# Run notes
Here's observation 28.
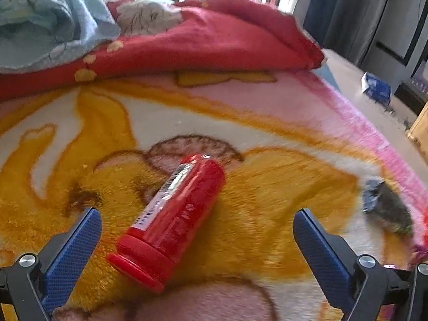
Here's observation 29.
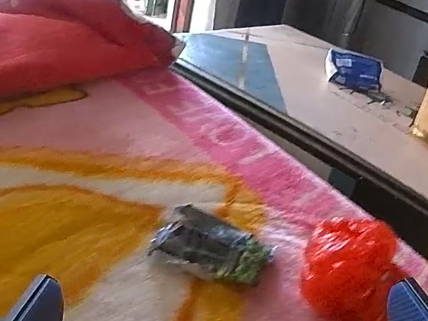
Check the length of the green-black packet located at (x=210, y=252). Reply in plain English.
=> I'd say 2.8 inches.
